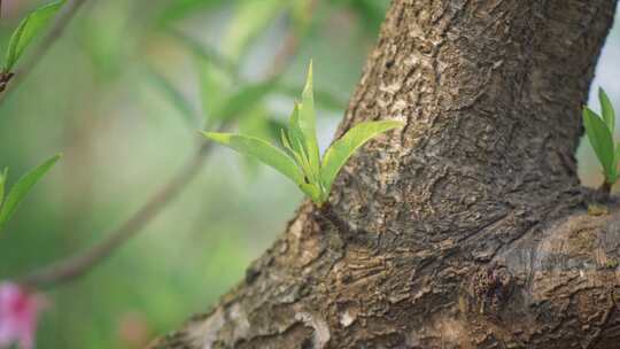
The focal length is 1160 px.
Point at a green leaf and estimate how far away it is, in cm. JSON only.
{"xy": [309, 122], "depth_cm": 40.9}
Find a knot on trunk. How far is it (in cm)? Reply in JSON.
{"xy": [491, 288], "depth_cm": 41.7}
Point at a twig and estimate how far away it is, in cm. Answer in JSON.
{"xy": [139, 217], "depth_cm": 67.1}
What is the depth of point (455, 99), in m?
0.437
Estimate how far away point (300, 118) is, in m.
0.409
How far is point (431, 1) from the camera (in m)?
0.437
